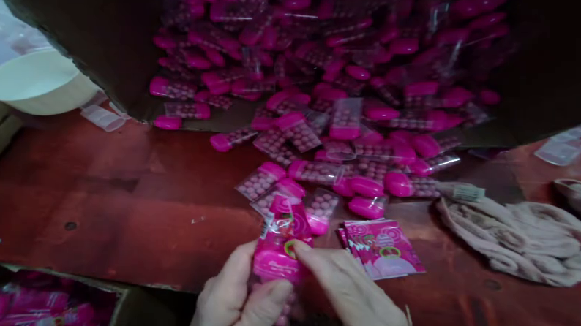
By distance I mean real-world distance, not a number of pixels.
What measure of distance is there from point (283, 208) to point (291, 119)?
0.190 m

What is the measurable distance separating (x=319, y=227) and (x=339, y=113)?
193 millimetres

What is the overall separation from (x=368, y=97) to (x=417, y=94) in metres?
0.063

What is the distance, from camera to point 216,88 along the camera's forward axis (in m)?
0.344

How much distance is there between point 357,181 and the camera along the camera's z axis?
294 millimetres

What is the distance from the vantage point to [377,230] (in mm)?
291

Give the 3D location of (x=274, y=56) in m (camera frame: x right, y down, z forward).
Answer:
(-0.028, -0.238, 0.386)

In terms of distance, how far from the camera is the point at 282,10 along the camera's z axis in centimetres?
33.0

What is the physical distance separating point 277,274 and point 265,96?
0.334 metres

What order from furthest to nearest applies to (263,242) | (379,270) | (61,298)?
(61,298) → (379,270) → (263,242)

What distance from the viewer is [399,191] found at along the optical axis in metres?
0.300

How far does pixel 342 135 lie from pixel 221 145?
167mm

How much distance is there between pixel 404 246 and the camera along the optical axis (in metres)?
0.287

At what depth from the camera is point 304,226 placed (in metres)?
0.172

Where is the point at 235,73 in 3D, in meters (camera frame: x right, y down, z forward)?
(-0.088, -0.190, 0.354)

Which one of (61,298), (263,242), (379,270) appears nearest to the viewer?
(263,242)

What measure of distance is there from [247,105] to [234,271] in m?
0.320

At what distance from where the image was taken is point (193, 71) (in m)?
0.365

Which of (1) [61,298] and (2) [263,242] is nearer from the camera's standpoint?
(2) [263,242]

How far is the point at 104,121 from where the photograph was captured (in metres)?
0.317

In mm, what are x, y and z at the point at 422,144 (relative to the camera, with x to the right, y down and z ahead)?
(164, -33, 336)

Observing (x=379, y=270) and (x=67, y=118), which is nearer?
(x=379, y=270)

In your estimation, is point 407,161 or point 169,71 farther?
point 169,71
